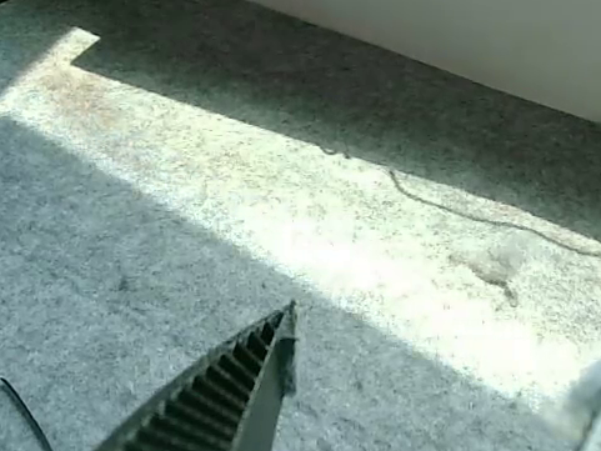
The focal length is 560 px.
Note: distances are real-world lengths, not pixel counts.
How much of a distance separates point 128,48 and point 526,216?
0.307 m

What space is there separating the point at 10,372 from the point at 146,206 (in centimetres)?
11.2

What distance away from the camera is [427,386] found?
0.844 feet

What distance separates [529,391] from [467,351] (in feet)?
0.104

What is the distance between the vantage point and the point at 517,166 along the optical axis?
1.189 ft

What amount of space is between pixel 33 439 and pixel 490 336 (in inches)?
8.31

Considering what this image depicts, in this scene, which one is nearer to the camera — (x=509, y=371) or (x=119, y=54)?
(x=509, y=371)

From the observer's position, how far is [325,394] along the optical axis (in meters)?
0.252

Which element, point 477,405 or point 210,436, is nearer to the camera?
point 210,436

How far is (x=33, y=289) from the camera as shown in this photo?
0.929 feet

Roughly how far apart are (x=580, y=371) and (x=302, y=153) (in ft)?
0.656

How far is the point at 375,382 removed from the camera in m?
0.257

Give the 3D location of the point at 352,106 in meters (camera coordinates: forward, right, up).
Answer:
(0.396, 0.037, 0.083)

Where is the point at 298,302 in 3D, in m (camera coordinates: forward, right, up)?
(0.285, -0.001, -0.039)

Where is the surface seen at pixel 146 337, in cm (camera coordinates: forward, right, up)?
(26.8, -7.3, -5.3)

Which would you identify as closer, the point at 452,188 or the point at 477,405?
the point at 477,405

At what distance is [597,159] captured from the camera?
0.371m

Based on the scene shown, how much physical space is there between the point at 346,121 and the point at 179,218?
0.137 metres

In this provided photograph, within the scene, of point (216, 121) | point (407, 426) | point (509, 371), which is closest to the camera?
point (407, 426)

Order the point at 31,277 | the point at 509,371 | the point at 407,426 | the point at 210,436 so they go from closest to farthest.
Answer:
the point at 210,436
the point at 407,426
the point at 509,371
the point at 31,277

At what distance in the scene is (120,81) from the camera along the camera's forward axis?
1.317ft

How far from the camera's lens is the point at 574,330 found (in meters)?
0.282

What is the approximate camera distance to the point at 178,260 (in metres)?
0.300
